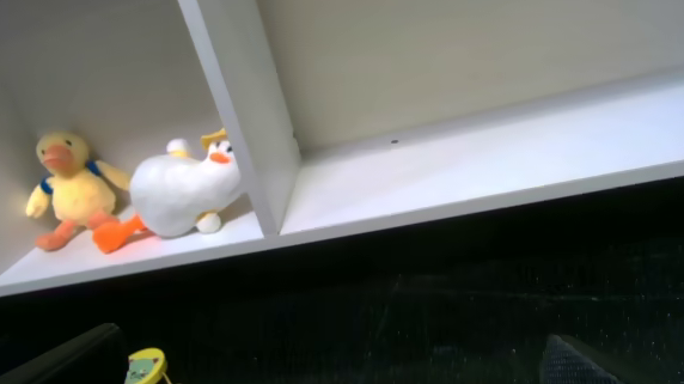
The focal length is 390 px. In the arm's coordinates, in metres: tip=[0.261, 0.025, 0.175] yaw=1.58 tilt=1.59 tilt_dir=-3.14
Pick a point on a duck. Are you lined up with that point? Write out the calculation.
Duck: pixel (69, 188)
Spot straight below the gripper: below the image
Error right in the image ≈ -0.291 m
Error up in the image ≈ 0.317 m
Image right, in the arm's axes = (cos(yaw), sin(yaw)) = (cos(1.58), sin(1.58)) = (-0.009, 1.000)
Image up, in the arm's axes = (-sin(yaw), cos(yaw)) = (-1.000, -0.009)
Move = error right * image right + error up * image up = -0.291 * (-0.009, 1.000) + 0.317 * (-1.000, -0.009) = (-0.314, -0.294) m
Target = tip + move = (0.261, 0.025) + (-0.314, -0.294) = (-0.053, -0.269) m
Distance to move = sqrt((-0.314)^2 + (-0.294)^2) = 0.430 m
Lined up (within 0.02 m)? 0.430 >= 0.02, so no
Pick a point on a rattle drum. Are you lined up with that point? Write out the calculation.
Rattle drum: pixel (147, 373)
Spot straight below the gripper: below the image
Error right in the image ≈ -0.194 m
Error up in the image ≈ 0.155 m
Image right, in the arm's axes = (cos(yaw), sin(yaw)) = (cos(1.58), sin(1.58)) = (-0.009, 1.000)
Image up, in the arm's axes = (-sin(yaw), cos(yaw)) = (-1.000, -0.009)
Move = error right * image right + error up * image up = -0.194 * (-0.009, 1.000) + 0.155 * (-1.000, -0.009) = (-0.153, -0.195) m
Target = tip + move = (0.261, 0.025) + (-0.153, -0.195) = (0.108, -0.170) m
Distance to move = sqrt((-0.153)^2 + (-0.195)^2) = 0.248 m
Lined up (within 0.02 m)? 0.248 >= 0.02, so no
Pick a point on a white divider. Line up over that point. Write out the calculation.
White divider: pixel (243, 117)
Spot straight below the gripper: below the image
Error right in the image ≈ -0.052 m
Error up in the image ≈ 0.215 m
Image right, in the arm's axes = (cos(yaw), sin(yaw)) = (cos(1.58), sin(1.58)) = (-0.009, 1.000)
Image up, in the arm's axes = (-sin(yaw), cos(yaw)) = (-1.000, -0.009)
Move = error right * image right + error up * image up = -0.052 * (-0.009, 1.000) + 0.215 * (-1.000, -0.009) = (-0.215, -0.054) m
Target = tip + move = (0.261, 0.025) + (-0.215, -0.054) = (0.046, -0.029) m
Distance to move = sqrt((-0.215)^2 + (-0.054)^2) = 0.222 m
Lined up before the move (within 0.02 m)? 0.222 >= 0.02, so no
